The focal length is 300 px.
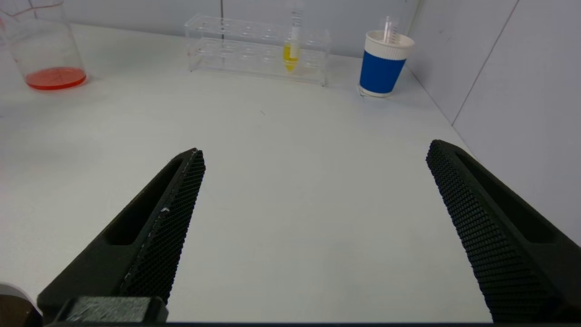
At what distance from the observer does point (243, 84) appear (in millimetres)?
486

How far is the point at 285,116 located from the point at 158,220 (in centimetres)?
34.9

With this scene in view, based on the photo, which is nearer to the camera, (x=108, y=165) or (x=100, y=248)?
(x=100, y=248)

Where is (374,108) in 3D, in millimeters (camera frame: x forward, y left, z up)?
(474, -131, 94)

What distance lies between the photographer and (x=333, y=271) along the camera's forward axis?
0.239 m

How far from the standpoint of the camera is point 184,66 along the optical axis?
51.7 centimetres

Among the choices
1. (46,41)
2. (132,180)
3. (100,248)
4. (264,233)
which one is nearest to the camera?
(100,248)

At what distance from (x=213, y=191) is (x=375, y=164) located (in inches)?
7.56

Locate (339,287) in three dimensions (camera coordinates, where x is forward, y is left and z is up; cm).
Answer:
(22.9, -3.6, -9.4)

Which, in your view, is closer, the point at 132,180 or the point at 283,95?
the point at 132,180

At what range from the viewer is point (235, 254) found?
0.793 feet

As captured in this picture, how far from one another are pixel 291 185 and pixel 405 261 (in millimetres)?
131

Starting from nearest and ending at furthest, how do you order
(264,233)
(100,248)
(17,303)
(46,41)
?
(100,248), (17,303), (264,233), (46,41)

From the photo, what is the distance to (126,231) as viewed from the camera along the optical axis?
0.086 m

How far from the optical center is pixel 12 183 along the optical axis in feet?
0.891

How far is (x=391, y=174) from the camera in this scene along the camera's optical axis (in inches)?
13.69

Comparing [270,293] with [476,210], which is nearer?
[476,210]

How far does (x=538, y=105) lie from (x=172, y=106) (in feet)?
1.430

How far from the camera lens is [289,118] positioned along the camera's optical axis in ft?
1.377

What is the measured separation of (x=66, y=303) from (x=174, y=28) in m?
0.699

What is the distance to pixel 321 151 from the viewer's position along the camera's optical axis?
1.206 ft

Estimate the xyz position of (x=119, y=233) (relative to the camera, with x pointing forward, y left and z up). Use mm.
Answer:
(83, 49, -19)

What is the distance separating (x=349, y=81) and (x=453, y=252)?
36.5 cm
